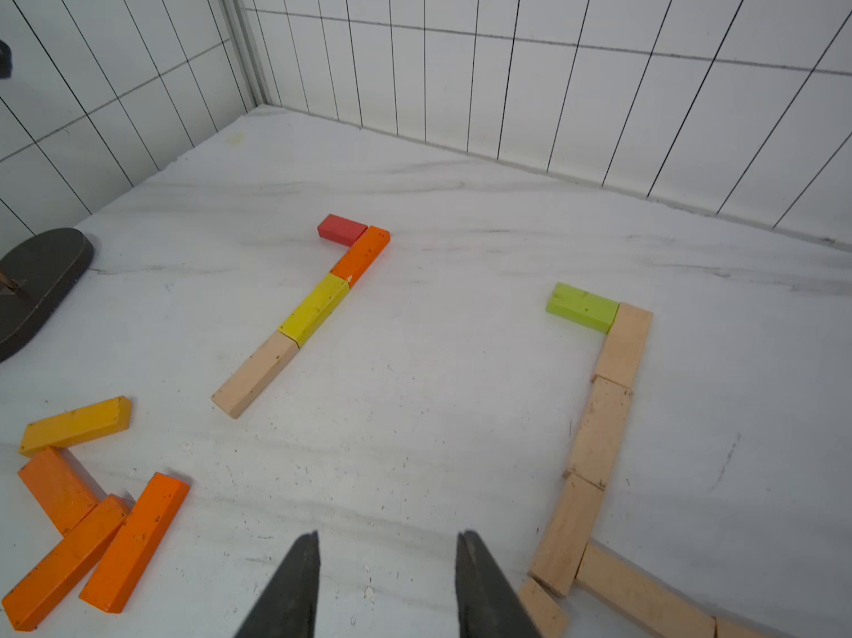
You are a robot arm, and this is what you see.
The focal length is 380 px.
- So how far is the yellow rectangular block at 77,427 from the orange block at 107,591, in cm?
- 14.9cm or so.
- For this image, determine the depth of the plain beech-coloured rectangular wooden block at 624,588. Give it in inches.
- I'd estimate 9.5in.
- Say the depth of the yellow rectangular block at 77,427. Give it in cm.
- It's roughly 34.9cm from the lens.
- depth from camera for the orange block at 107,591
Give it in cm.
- Looks like 26.8cm.
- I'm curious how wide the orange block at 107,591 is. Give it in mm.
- 31mm wide.
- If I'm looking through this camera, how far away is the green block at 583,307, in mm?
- Depth: 370mm.
